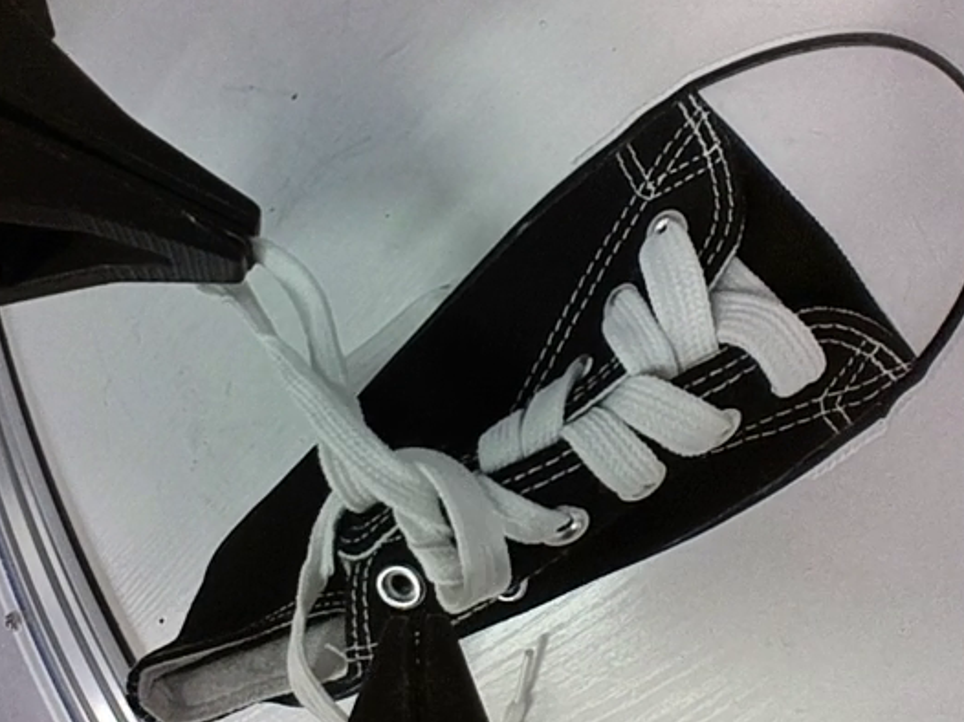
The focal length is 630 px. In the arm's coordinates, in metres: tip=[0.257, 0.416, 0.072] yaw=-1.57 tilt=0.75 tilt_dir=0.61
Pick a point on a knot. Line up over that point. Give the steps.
Knot: pixel (437, 512)
Spot straight below the gripper: (465, 613)
Gap right in the image ≈ -0.004 m
Gap up in the image ≈ 0.019 m
Image right, in the arm's axes = (cos(yaw), sin(yaw)) = (cos(-1.57), sin(-1.57)) = (0.001, -1.000)
Image up, in the arm's axes = (-sin(yaw), cos(yaw)) = (1.000, 0.001)
Move = gap right · image right + gap up · image up = -0.004 · (0.001, -1.000) + 0.019 · (1.000, 0.001) = (0.019, 0.004) m
New position = tip + move = (0.257, 0.416) + (0.019, 0.004) = (0.276, 0.420) m
Length of the move = √(0.019² + 0.004²) = 0.019 m
Already lined up (within 0.02 m)? 0.019 < 0.02, so yes
